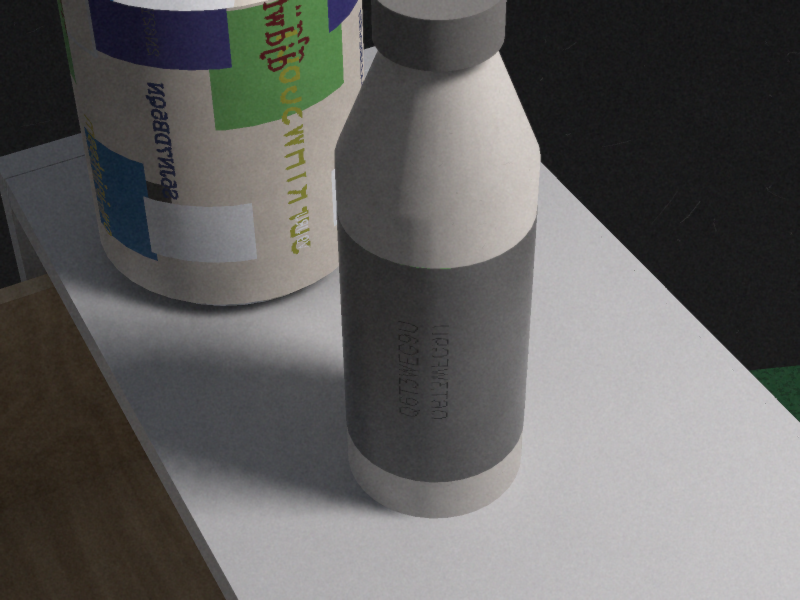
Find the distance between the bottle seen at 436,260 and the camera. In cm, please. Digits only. 36.0
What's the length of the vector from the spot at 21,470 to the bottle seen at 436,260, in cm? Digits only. 29.8
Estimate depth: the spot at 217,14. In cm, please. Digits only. 41.0
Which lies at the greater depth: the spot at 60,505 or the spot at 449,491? spot at 60,505
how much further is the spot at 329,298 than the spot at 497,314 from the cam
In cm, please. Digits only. 11.2
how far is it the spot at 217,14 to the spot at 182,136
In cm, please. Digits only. 4.2
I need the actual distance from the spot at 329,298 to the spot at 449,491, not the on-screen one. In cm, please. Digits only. 9.8
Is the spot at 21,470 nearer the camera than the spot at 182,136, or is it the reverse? spot at 182,136
